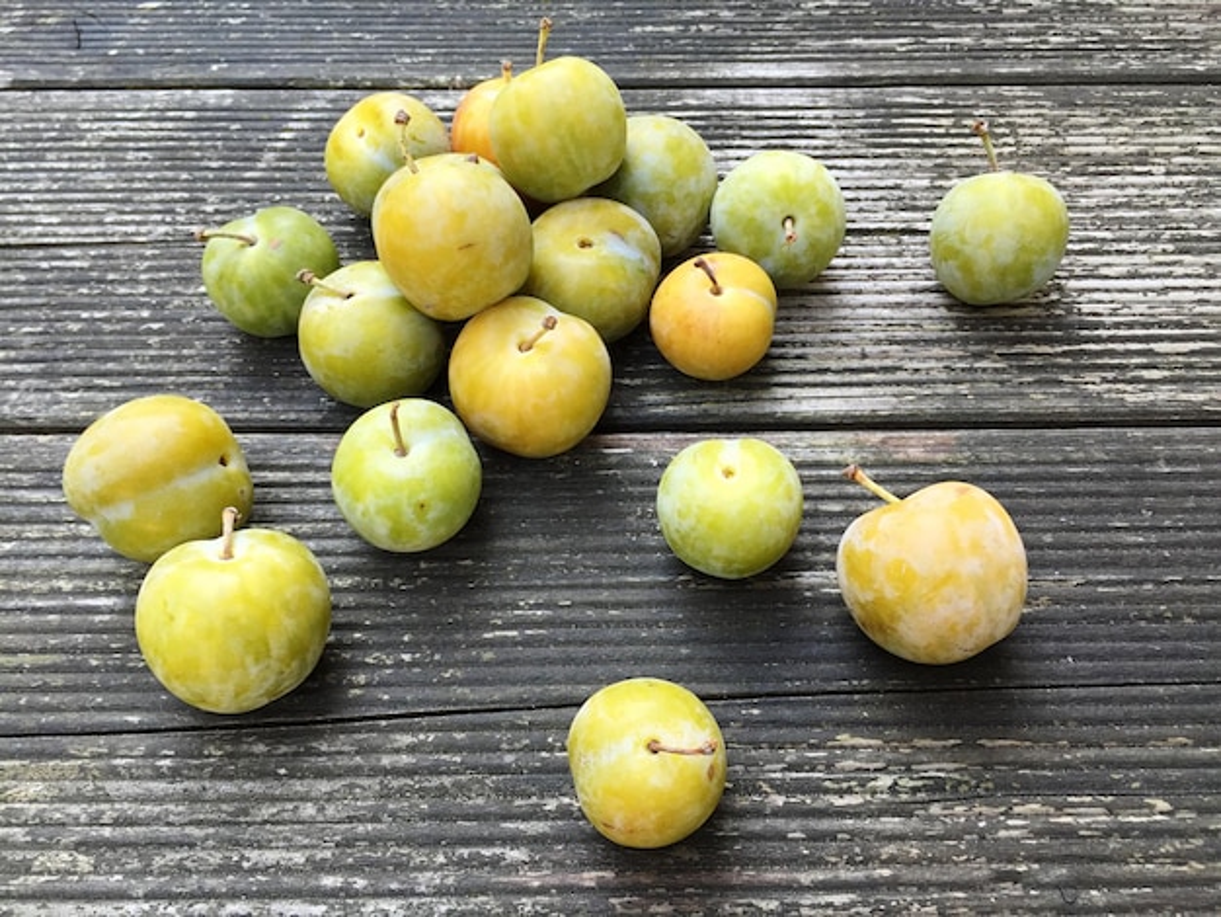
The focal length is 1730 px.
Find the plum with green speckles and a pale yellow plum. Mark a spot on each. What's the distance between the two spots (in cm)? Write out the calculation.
Plum with green speckles: at (157, 475), depth: about 39.3 cm
Pale yellow plum: at (235, 619), depth: about 36.8 cm
Offset across the image: about 3.8 cm
Depth offset = 39.3 - 36.8 = 2.5 cm
Straight-line distance = sqrt(offset across the image^2 + depth offset^2) = sqrt(3.8^2 + 2.5^2) = 4.5 cm
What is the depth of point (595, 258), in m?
0.44
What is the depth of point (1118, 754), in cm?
37.8
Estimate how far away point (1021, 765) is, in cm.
37.7
